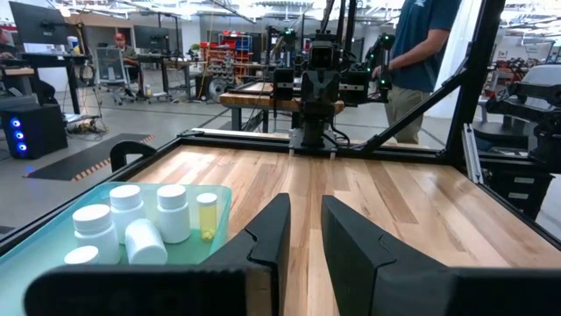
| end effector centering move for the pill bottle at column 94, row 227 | 8.6in left, 4.7in down. |
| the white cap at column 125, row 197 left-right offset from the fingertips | 8.2in left. |
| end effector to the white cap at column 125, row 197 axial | 8.7in. |
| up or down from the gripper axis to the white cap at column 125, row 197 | Down. |
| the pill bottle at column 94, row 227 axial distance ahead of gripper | 6.6in. |
